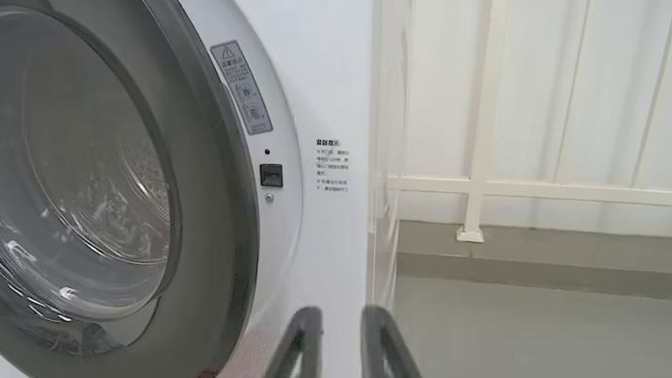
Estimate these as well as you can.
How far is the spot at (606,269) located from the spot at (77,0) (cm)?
About 122.7 cm.
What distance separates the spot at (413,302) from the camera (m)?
About 1.147 m.
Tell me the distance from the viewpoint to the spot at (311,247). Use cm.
About 45.3 cm.
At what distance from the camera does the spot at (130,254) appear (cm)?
About 54.8 cm.
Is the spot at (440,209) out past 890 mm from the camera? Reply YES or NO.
YES.
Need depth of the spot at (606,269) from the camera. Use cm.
About 117.6 cm.
